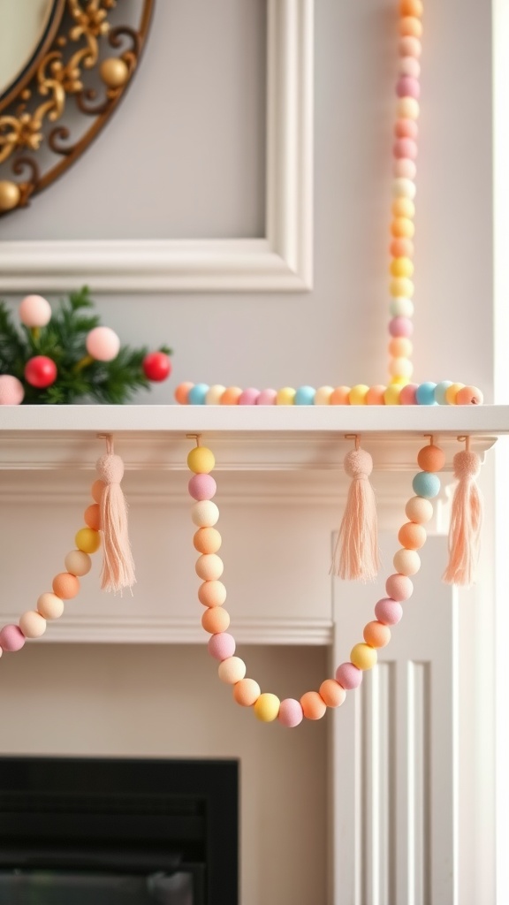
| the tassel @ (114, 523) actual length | 5.2 in. |
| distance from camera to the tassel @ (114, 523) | 41.9 in. |
